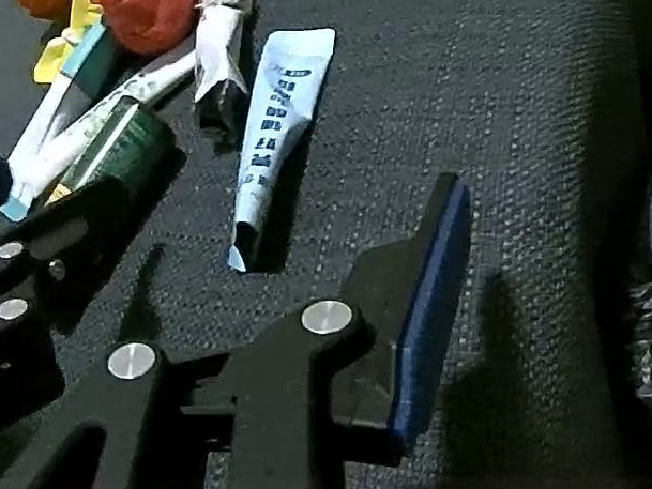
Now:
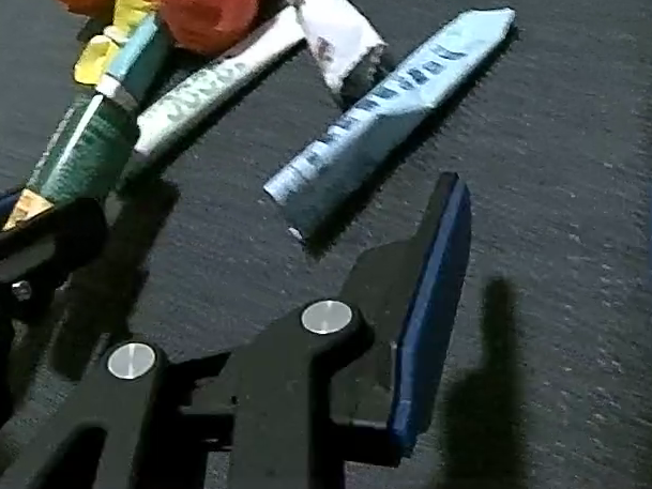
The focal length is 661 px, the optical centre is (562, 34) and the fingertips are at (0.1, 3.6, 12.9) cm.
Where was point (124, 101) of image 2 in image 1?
[79, 99]
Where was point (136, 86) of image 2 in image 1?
[89, 84]
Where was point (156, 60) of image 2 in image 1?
[107, 60]
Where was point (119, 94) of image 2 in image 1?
[73, 92]
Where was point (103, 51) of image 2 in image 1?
[59, 52]
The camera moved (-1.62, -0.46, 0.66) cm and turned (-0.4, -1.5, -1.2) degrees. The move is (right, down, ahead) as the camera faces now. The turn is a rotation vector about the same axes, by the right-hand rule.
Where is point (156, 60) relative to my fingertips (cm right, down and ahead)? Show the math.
In image 1: (107, 60)
Lens distortion: too large to triangulate
Estimated depth ≈ 19.6 cm
Right of the camera ≈ -14.0 cm
Down from the camera ≈ 0.9 cm
From the fingertips = (right, down, depth) - fingertips = (-14.0, 0.9, 19.6) - (0.1, 3.6, 12.9) = (-14.1, -2.7, 6.7) cm
Is that point where the fingertips would close? no
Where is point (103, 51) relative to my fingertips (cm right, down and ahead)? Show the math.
In image 1: (59, 52)
Lens distortion: too large to triangulate
Estimated depth ≈ 19.9 cm
Right of the camera ≈ -16.8 cm
Down from the camera ≈ 0.6 cm
From the fingertips = (right, down, depth) - fingertips = (-16.8, 0.6, 19.9) - (0.1, 3.6, 12.9) = (-16.9, -3.0, 7.0) cm
Is that point where the fingertips would close? no
